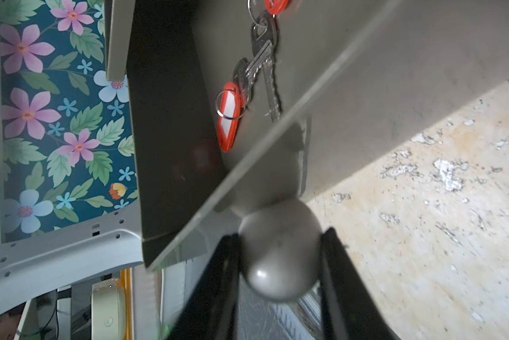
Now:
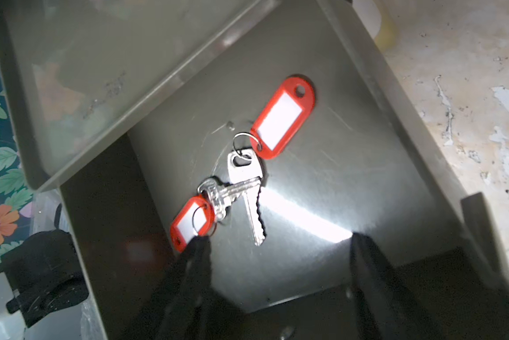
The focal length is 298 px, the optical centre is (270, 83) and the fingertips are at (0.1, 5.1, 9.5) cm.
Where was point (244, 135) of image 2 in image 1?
out of view
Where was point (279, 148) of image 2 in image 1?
out of view
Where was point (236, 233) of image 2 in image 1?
[257, 115]
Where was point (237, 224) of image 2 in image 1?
[258, 104]
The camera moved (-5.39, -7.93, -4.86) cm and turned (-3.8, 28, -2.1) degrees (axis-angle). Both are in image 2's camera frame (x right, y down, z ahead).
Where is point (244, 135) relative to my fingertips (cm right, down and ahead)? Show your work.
Match in image 1: out of view, so can't triangulate
Depth by eye ≈ 17.5 cm
Right of the camera ≈ -1.5 cm
Down from the camera ≈ 2.8 cm
From the fingertips = (right, down, depth) - fingertips = (-1.5, 2.8, 17.5) - (0.1, 5.1, 9.5) = (-1.6, -2.3, 8.0) cm
If I closed now, would that point be between the fingertips? no
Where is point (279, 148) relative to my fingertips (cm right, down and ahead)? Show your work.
Match in image 1: out of view, so can't triangulate
Depth by eye ≈ 16.3 cm
Right of the camera ≈ 0.5 cm
Down from the camera ≈ 3.3 cm
From the fingertips = (right, down, depth) - fingertips = (0.5, 3.3, 16.3) - (0.1, 5.1, 9.5) = (0.4, -1.8, 6.8) cm
If I closed now, would that point be between the fingertips? no
